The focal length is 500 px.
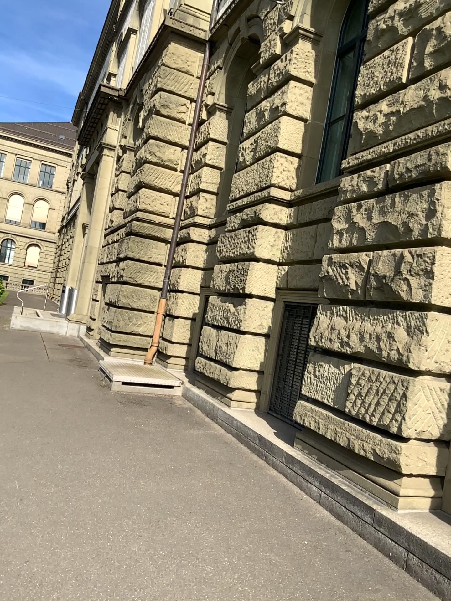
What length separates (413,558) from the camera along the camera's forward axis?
3309 mm

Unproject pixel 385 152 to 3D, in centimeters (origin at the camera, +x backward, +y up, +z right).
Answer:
(-466, 132, 150)

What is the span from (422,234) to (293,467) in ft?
8.14

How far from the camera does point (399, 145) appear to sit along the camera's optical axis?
177 inches

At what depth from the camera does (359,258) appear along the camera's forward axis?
4.61 m

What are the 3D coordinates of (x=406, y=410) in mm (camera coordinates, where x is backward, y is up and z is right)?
(-3834, -895, 1391)

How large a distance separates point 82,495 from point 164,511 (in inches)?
25.1

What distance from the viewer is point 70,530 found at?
319cm

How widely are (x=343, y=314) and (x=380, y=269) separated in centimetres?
61

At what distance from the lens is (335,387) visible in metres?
4.62

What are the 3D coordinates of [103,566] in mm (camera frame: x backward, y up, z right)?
(-2850, -1548, -691)

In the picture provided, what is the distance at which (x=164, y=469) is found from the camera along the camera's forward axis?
4543 mm

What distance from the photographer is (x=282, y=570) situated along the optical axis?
3.12m

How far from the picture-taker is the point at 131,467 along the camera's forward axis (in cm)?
449

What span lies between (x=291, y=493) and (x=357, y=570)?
127 cm

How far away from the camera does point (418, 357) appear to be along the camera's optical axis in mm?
3805
